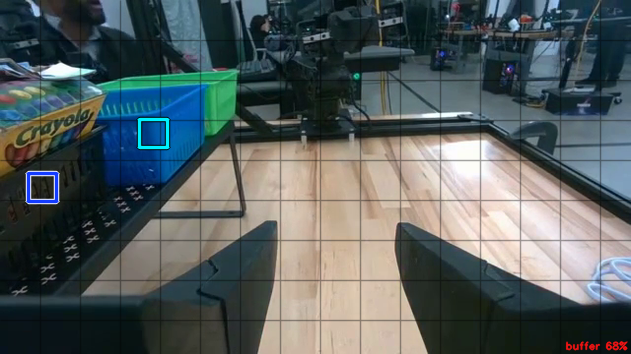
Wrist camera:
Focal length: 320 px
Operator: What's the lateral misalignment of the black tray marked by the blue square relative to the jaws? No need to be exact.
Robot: left: 6 inches
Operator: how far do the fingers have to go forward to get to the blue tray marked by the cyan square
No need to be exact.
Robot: 5 inches
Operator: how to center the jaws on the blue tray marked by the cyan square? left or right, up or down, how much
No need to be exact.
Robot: left: 5 inches, up: 0 inches
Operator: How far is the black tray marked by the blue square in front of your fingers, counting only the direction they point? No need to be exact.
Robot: 2 inches
